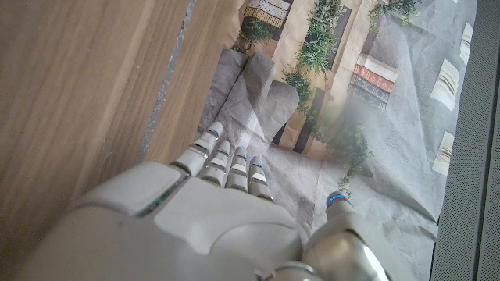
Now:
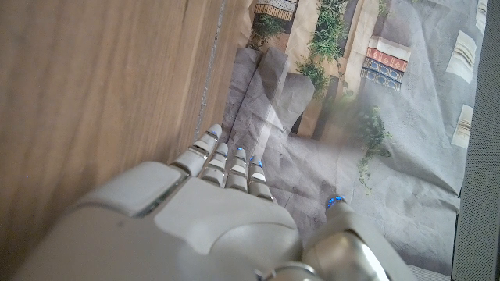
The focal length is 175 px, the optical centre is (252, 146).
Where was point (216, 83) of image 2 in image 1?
[185, 80]
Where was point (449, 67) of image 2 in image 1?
[433, 93]
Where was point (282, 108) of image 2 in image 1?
[265, 116]
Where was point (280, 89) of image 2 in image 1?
[264, 96]
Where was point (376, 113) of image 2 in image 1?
[360, 131]
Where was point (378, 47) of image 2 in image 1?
[366, 65]
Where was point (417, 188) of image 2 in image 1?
[397, 212]
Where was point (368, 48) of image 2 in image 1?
[356, 65]
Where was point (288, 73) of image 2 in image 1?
[273, 81]
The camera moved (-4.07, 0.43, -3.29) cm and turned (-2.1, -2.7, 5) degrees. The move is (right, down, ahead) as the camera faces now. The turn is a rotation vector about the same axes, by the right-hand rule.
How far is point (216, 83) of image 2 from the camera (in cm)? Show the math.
In image 1: (185, 80)
Lens distortion: small
With the camera's turn undone = (185, 80) rotated by (2.1, 2.7, -5) degrees = (188, 80)
Disparity in x = 188 - 216 = -28 px
Pixels from centre = 188 - 252 = -64 px
Depth = (focal length * move right - pixels from centre * move ahead) / disparity = (175 * (-4.07) - (-64) * (-3.29)) / (-28) = (-712.25 - 210.56) / (-28) = -922.81 / (-28) = 33.0 cm
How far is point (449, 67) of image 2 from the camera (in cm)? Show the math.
In image 1: (433, 93)
Lens distortion: small, but non-square pixels can throw off triangulation
Depth ~ 56.7 cm
